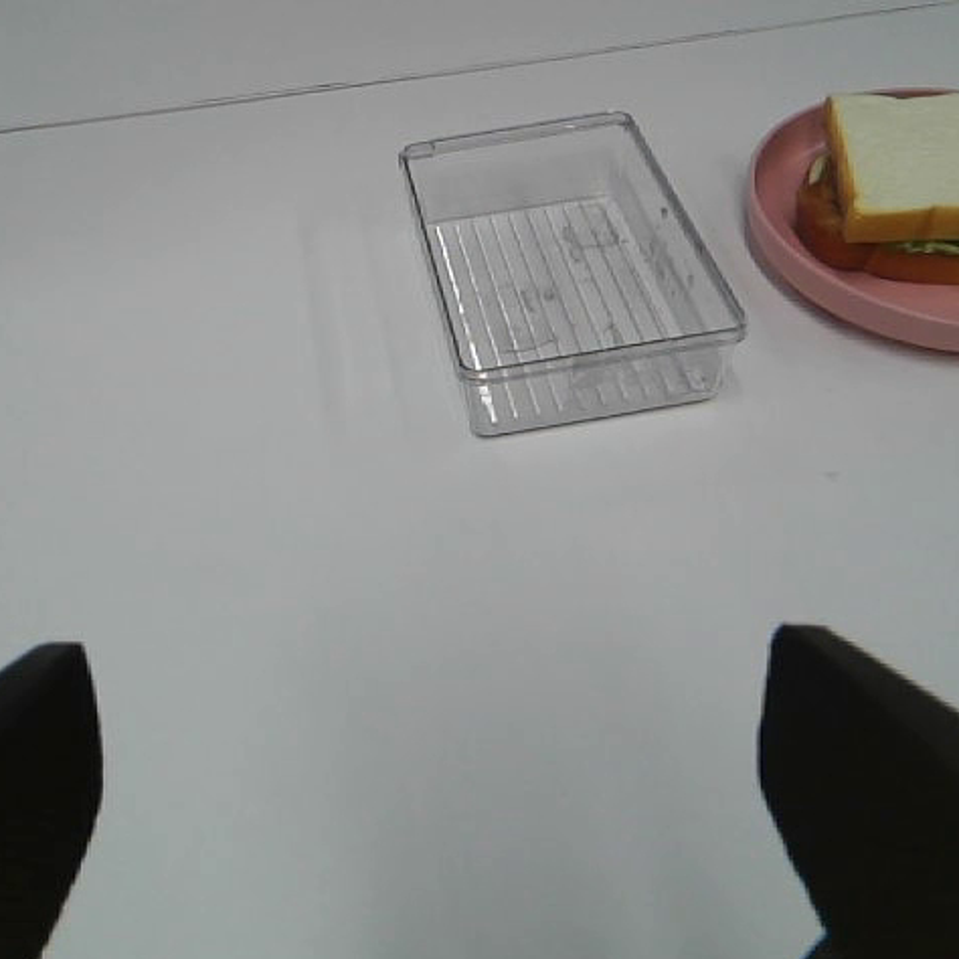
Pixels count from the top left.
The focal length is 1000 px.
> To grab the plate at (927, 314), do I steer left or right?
right
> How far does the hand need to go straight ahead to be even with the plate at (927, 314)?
36.4 cm
